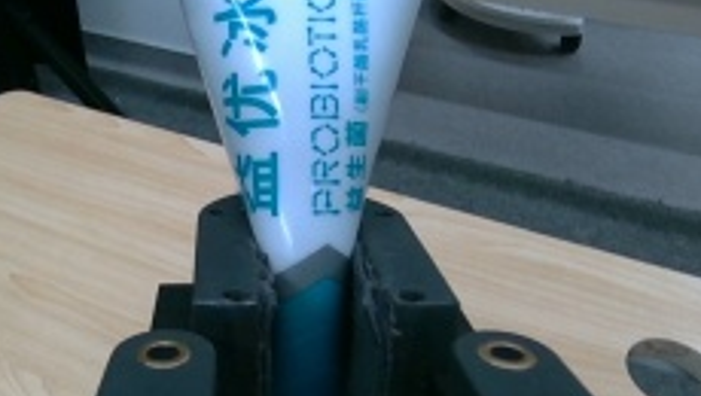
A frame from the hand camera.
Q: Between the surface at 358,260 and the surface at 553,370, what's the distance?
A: roughly 2.8 cm
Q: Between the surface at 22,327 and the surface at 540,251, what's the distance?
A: roughly 33.7 cm
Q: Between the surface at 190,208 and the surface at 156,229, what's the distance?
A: roughly 3.2 cm
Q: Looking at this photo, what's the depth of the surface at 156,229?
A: roughly 44.8 cm
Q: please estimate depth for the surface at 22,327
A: roughly 37.5 cm
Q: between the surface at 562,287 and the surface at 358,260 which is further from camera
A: the surface at 562,287
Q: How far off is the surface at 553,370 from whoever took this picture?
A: roughly 7.2 cm
